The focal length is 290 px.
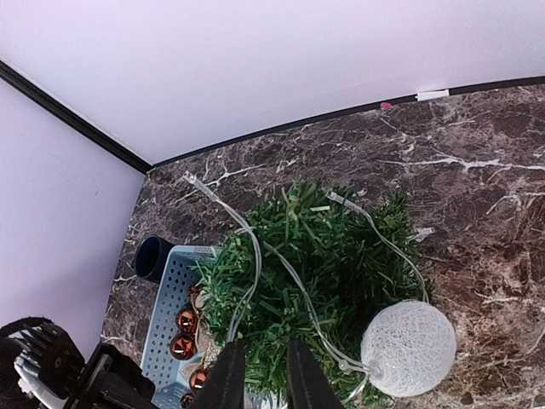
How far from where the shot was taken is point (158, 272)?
1.645 feet

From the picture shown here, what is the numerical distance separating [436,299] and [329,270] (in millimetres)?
259

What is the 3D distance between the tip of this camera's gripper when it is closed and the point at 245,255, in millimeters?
51

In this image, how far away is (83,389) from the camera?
0.520ft

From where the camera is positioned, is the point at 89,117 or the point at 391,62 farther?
the point at 89,117

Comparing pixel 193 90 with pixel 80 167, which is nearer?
pixel 193 90

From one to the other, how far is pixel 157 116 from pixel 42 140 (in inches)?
13.59

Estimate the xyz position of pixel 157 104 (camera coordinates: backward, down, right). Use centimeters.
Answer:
(-62.7, -23.7, -25.3)

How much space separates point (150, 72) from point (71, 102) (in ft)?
1.004

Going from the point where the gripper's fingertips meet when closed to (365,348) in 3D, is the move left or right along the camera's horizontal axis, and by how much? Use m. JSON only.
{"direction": "right", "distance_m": 0.050}

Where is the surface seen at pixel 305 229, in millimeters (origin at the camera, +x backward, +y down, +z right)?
(-153, 13, 21)

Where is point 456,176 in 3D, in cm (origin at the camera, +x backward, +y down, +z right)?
(-35.6, -4.1, 27.6)

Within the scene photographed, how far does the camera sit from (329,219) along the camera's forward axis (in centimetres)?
16.0

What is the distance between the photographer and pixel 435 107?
41.8 cm

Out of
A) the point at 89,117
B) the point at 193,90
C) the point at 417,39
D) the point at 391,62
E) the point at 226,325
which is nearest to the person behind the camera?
the point at 226,325

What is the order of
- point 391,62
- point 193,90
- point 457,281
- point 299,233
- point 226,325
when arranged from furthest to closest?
1. point 193,90
2. point 391,62
3. point 457,281
4. point 299,233
5. point 226,325

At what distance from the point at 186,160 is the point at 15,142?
0.482 m

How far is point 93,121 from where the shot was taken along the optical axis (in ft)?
2.346

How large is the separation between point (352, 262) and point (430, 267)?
24.6 cm

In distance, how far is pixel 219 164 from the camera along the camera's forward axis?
66.1 cm

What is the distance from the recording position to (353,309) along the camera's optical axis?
14.6 cm

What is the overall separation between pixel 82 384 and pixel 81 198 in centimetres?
68.7

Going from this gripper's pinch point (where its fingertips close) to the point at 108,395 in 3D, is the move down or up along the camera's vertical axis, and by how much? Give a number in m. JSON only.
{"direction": "down", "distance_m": 0.083}

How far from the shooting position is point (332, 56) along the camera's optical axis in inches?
17.56

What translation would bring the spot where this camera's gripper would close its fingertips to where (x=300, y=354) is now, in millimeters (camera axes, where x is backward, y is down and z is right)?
(12, -6, 10)

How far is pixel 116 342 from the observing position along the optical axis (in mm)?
603

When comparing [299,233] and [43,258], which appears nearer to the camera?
[299,233]
